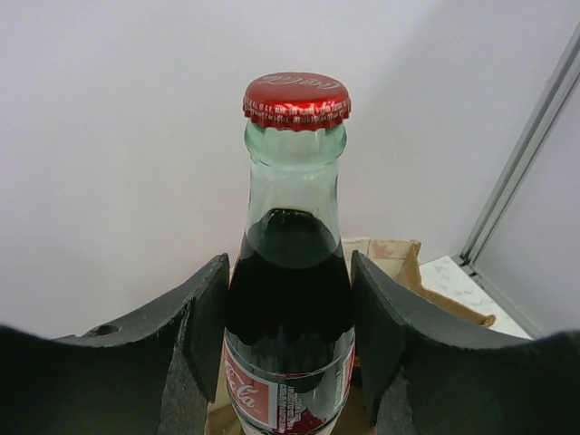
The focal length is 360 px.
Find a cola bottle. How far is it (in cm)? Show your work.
Position in the image: (288, 339)
Opposite edges: (239, 253), (342, 253)
Size in pixels = 342 - 239 = 103 px
Real size ≈ 3.6 cm
Distance from the camera = focal length × real size / size in pixels = 360 × 3.6 / 103 = 12.6 cm
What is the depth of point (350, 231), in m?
0.568
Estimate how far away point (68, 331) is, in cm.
44.9
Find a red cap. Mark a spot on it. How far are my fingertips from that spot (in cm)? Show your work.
Where the fingertips would meet: at (291, 263), depth ≈ 14.9 cm
Red cap: at (296, 101), depth ≈ 9.1 cm
Forward = object depth - fingertip depth = 9.1 - 14.9 = -5.8 cm
Right of the fingertips ≈ 0.2 cm
Down from the fingertips ≈ -4.9 cm
Straight-line distance = √(forward² + right² + down²) = √((-5.8)² + 0.2² + (-4.9)²) = 7.6 cm
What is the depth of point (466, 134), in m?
0.541
